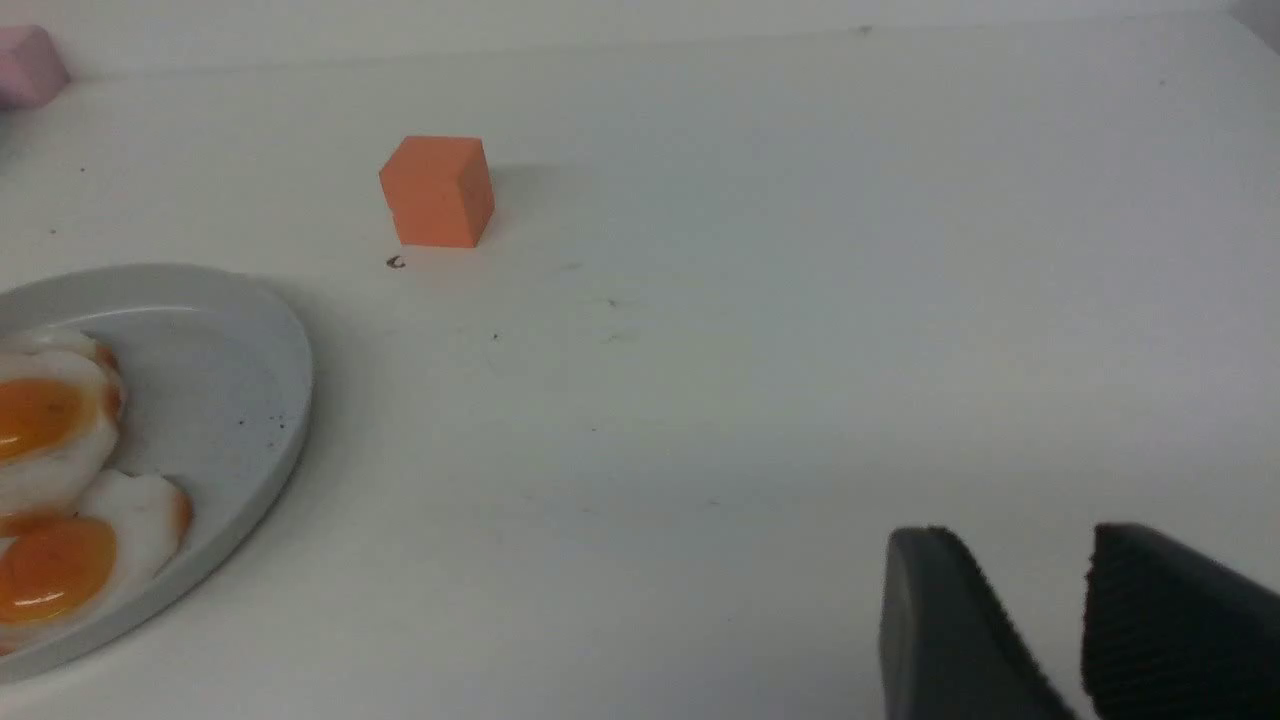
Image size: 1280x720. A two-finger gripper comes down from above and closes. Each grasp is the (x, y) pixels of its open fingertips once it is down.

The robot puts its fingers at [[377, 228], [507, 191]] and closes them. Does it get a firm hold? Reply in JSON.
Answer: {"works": true}

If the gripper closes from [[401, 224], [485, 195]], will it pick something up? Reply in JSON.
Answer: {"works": false, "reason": "too_narrow"}

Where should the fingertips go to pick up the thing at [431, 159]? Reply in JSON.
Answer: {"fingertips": [[380, 208], [506, 212]]}

